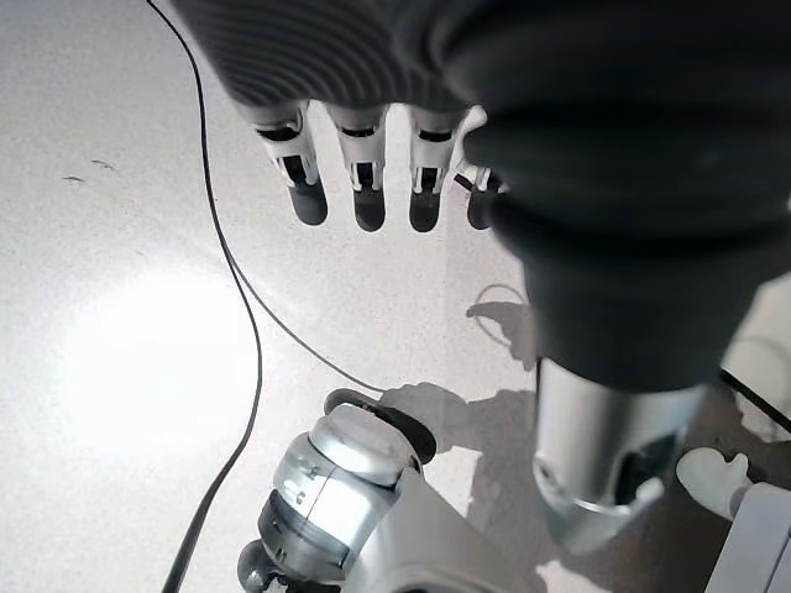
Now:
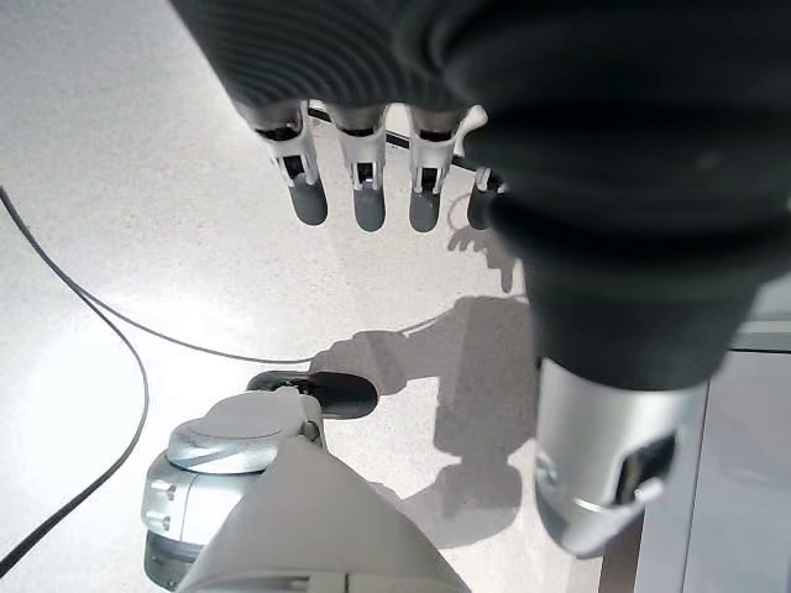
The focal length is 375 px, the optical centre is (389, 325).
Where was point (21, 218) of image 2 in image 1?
[208, 191]
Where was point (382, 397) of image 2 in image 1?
[437, 453]
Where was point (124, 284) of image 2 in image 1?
[263, 271]
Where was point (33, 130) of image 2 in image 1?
[245, 128]
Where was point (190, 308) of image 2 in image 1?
[307, 309]
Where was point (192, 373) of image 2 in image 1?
[286, 365]
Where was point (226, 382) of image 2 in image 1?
[310, 383]
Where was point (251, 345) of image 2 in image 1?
[343, 359]
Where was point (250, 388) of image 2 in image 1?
[327, 397]
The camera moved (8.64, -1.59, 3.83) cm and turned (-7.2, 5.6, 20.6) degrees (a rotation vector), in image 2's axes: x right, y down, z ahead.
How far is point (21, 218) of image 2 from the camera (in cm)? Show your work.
Match in image 1: (208, 191)
Lens distortion: small
With the camera's turn undone = (208, 191) rotated by (7.2, -5.6, -20.6) degrees = (102, 215)
Parallax in x = 102 − 21 = 81 px
Pixels from centre = 102 − 389 = -287 px
Depth = (focal length × move right − pixels from centre × move ahead) ÷ parallax = (375 × 8.64 − (-287) × 3.83) ÷ 81 = (3240 − (-1099.21)) ÷ 81 = 4339.21 ÷ 81 = 53.6 cm
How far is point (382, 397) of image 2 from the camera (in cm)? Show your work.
Match in image 1: (437, 453)
Lens distortion: small
With the camera's turn undone = (437, 453) rotated by (7.2, -5.6, -20.6) degrees = (432, 385)
Parallax in x = 432 − 382 = 50 px
Pixels from centre = 432 − 389 = 43 px
Depth = (focal length × move right − pixels from centre × move ahead) ÷ parallax = (375 × 8.64 − 43 × 3.83) ÷ 50 = (3240 − 164.69) ÷ 50 = 3075.31 ÷ 50 = 61.5 cm
